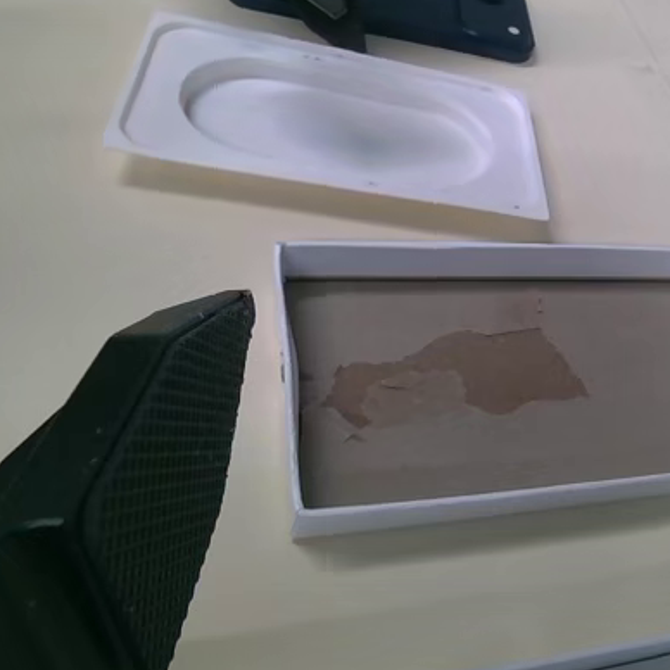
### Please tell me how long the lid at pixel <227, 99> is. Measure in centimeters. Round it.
17 cm

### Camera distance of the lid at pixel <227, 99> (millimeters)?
282 mm

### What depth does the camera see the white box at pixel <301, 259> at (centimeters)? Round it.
23 cm

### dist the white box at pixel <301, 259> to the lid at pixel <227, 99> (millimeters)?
91 mm

